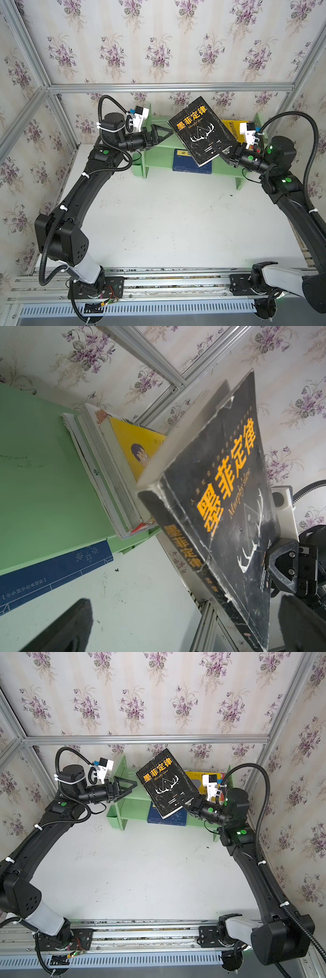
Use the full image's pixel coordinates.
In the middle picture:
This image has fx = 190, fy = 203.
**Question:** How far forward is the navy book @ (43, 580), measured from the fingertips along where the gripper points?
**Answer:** I'd say 131 millimeters.

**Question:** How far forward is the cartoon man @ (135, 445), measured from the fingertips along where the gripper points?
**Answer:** I'd say 226 millimeters.

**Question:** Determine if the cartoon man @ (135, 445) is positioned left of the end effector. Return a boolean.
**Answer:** true

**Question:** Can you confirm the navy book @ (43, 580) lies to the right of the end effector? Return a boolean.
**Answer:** false

